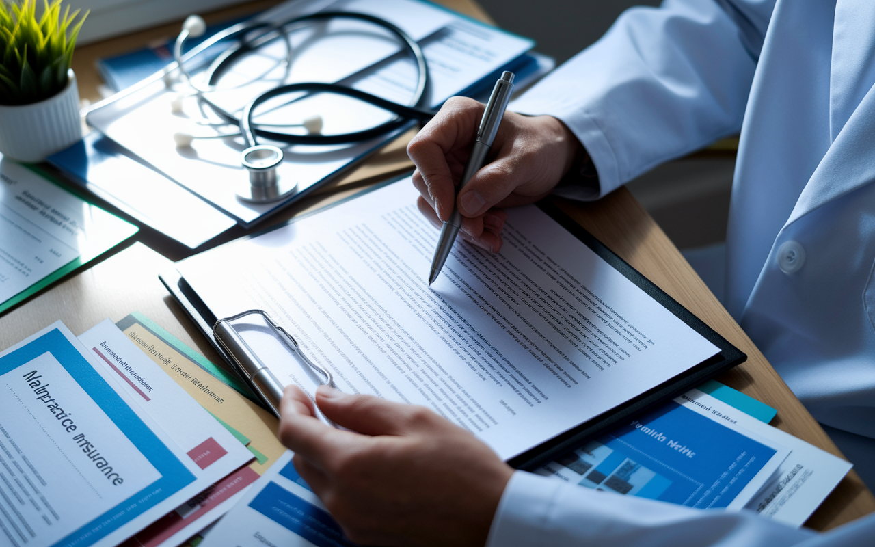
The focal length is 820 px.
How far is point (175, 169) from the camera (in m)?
0.55
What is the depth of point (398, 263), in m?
0.48
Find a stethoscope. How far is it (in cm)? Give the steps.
Location: (312, 124)
Edges: (167, 85), (424, 98)
Size in pixels = sqrt((424 - 167)**2 + (98 - 85)**2) = 257 px
Actual size ~ 18.4 cm
Distance = focal length * actual size / size in pixels = 820 * 18.4 / 257 = 58.7 cm
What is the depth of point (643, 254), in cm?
50.0
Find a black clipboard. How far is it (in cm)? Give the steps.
Location: (584, 427)
Edges: (164, 283), (741, 362)
Size in pixels = sqrt((741 - 164)**2 + (362 - 283)**2) = 582 px
Actual size ~ 30.5 cm
Distance = focal length * actual size / size in pixels = 820 * 30.5 / 582 = 43.0 cm
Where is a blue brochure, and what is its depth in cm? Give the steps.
Location: (668, 459)
Edges: (541, 471), (777, 452)
Size in pixels = sqrt((777 - 541)**2 + (471 - 452)**2) = 237 px
Actual size ~ 11.4 cm
Distance = focal length * actual size / size in pixels = 820 * 11.4 / 237 = 39.4 cm
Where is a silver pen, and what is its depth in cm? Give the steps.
Location: (474, 165)
Edges: (428, 283), (509, 72)
Size in pixels = sqrt((509 - 428)**2 + (283 - 72)**2) = 226 px
Actual size ~ 13.2 cm
Distance = focal length * actual size / size in pixels = 820 * 13.2 / 226 = 47.9 cm
